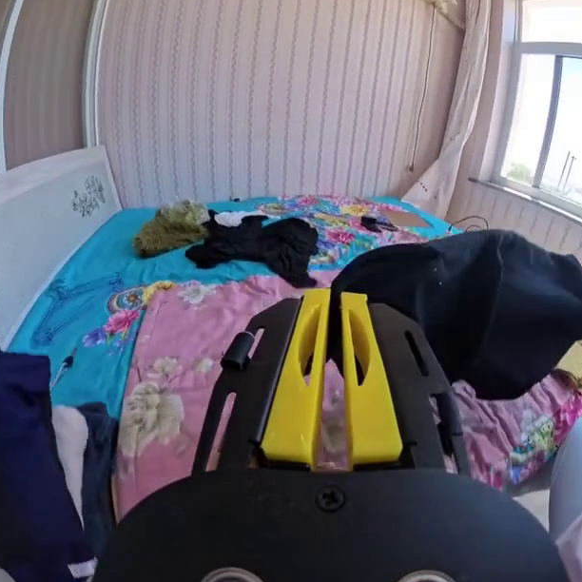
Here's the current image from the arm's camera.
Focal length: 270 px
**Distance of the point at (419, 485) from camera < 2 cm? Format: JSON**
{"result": false}

